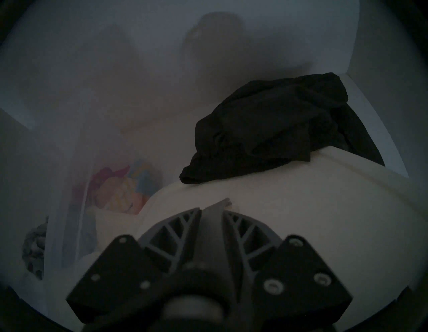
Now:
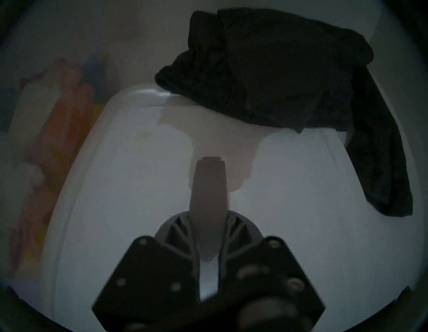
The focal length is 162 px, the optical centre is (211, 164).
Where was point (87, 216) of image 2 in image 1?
hidden
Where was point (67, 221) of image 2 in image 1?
hidden
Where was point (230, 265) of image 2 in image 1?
on the gripper
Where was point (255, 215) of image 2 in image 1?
hidden
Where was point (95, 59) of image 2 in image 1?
[142, 173]
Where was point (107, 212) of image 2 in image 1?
hidden
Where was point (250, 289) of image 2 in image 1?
on the gripper
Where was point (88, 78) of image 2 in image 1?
[145, 191]
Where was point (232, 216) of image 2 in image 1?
on the gripper
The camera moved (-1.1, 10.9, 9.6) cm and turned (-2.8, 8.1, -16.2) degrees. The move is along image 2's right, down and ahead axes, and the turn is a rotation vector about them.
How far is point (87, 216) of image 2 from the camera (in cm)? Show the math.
In image 1: hidden, so can't triangulate
Estimated depth ≈ 16.3 cm
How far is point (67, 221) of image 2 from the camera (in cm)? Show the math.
In image 1: hidden, so can't triangulate
Estimated depth ≈ 16.1 cm
